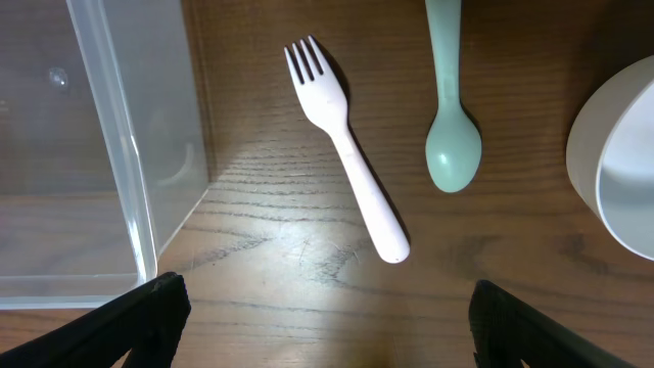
| pixel column 500, row 275 depth estimate | 239 millimeters |
| pixel column 205, row 335 depth beyond pixel column 616, row 142 | 72 millimeters |
| distance from camera to pixel column 121, row 230 | 239 millimeters |
| pixel column 31, row 31 depth from viewpoint | 194 millimeters |
| range to pixel column 643, row 227 | 190 millimeters |
| pixel column 419, row 198 range from camera | 222 millimeters |
| measured distance pixel column 500, row 275 to pixel column 121, row 230 | 277 millimeters |
